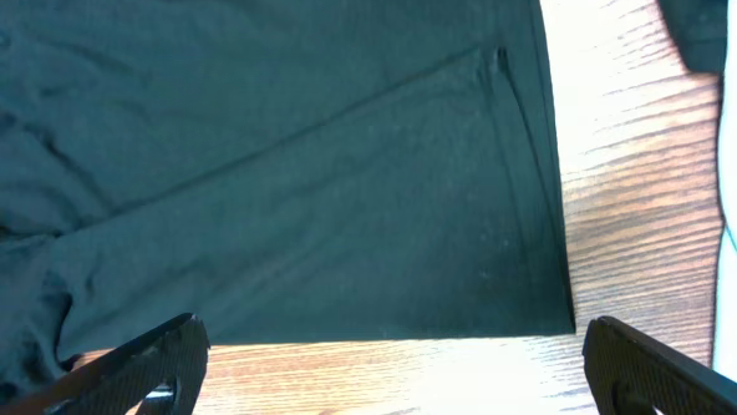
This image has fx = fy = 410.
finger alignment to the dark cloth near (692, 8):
right: 15 cm, up: 7 cm
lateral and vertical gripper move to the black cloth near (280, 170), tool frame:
left: 8 cm, down: 4 cm
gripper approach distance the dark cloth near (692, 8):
15 cm
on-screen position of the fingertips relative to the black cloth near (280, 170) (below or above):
below
